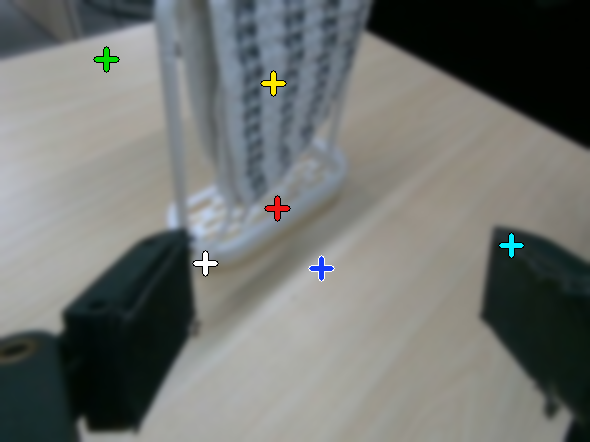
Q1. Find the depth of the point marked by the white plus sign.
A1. 0.286 m

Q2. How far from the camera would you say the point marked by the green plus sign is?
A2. 0.456 m

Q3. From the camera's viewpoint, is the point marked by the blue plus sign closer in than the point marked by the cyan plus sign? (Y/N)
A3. N

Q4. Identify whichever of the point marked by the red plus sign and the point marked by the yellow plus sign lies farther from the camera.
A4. The point marked by the red plus sign

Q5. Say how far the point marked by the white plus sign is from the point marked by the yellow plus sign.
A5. 0.138 m

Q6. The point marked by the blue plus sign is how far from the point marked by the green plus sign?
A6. 0.352 m

